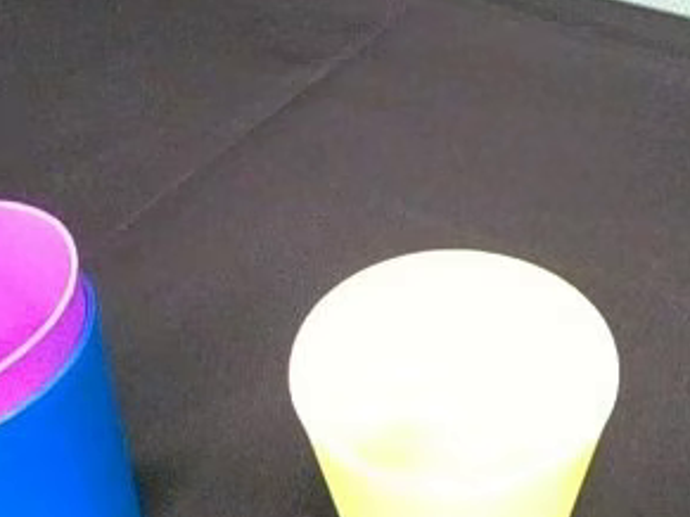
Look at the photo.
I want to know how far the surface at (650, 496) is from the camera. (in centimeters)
Approx. 25 cm.
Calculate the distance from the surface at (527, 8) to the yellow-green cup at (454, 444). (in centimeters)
Approx. 29 cm.
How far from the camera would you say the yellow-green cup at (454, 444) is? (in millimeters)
Approx. 228 mm.
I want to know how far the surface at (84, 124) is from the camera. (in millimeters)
Approx. 419 mm.
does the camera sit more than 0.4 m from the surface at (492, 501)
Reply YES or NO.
NO.
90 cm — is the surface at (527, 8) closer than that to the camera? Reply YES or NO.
YES.
